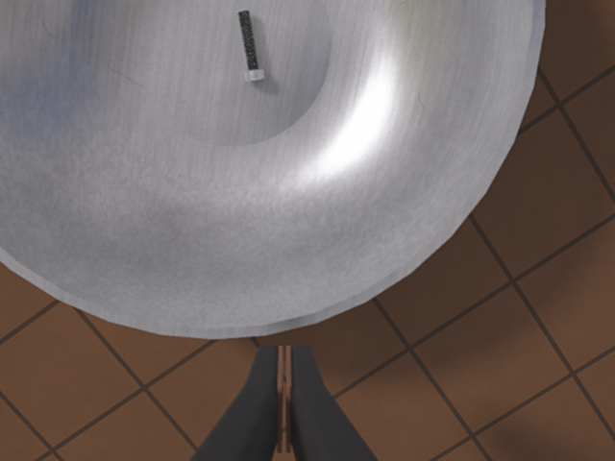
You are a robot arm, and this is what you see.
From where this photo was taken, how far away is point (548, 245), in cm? Depth: 19.6cm.
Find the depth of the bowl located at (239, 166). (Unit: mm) Approximately 184mm.
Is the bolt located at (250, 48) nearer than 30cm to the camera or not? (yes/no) Yes
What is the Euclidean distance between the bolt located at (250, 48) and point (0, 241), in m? They're about 0.091m apart.
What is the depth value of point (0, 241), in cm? About 14.3cm from the camera.
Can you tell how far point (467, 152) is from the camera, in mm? 150mm from the camera.
